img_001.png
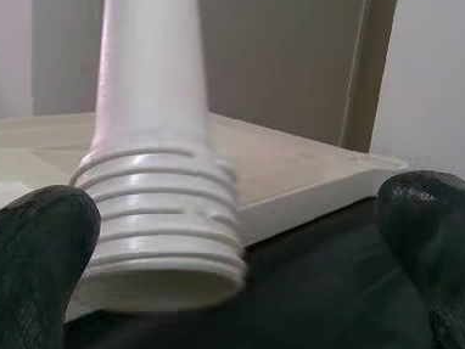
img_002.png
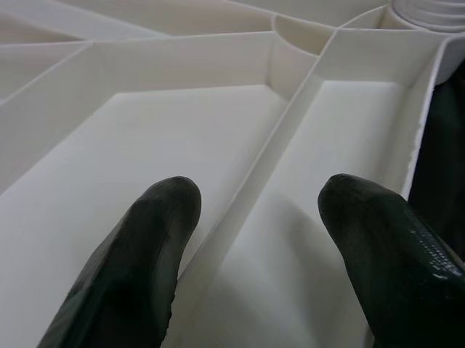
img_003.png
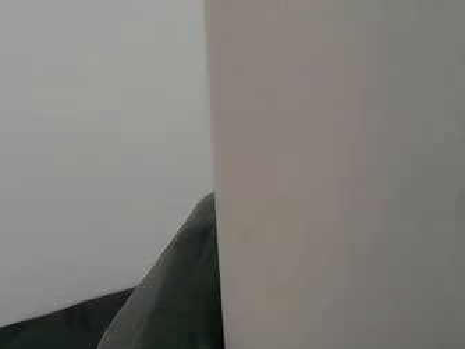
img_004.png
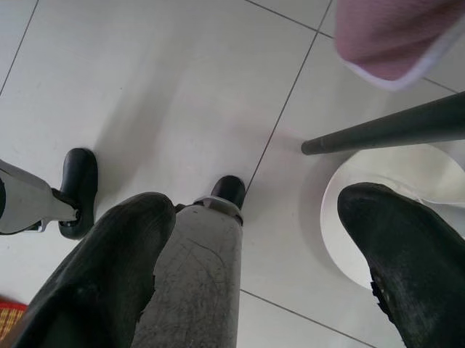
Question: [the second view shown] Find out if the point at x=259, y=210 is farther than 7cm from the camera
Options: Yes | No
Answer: Yes

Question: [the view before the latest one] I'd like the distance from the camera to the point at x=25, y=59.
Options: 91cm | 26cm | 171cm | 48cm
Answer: 48cm

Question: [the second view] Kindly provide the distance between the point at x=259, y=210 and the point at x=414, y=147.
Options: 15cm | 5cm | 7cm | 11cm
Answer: 7cm

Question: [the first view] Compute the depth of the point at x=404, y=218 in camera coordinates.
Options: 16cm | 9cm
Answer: 9cm

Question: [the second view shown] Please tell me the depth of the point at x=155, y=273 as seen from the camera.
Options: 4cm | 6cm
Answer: 6cm

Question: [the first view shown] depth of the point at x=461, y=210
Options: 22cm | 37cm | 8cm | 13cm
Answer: 8cm

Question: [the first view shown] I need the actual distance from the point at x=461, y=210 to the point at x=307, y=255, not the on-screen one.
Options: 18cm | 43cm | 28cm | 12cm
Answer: 28cm

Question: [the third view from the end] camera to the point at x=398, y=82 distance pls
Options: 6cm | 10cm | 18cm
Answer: 18cm

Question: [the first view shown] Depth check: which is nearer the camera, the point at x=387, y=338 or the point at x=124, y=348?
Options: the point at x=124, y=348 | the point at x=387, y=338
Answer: the point at x=124, y=348

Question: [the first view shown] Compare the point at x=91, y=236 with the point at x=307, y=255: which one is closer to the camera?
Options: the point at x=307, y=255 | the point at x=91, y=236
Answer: the point at x=91, y=236

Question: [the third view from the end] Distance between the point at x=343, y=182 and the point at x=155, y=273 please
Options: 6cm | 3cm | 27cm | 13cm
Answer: 6cm

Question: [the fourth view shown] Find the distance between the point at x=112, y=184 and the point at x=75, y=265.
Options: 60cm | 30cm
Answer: 60cm

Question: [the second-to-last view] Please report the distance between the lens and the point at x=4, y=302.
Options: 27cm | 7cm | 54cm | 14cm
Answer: 54cm

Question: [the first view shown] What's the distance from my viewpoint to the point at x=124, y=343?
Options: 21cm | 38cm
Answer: 21cm

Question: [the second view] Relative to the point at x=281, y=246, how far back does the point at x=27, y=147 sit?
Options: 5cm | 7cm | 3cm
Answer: 5cm

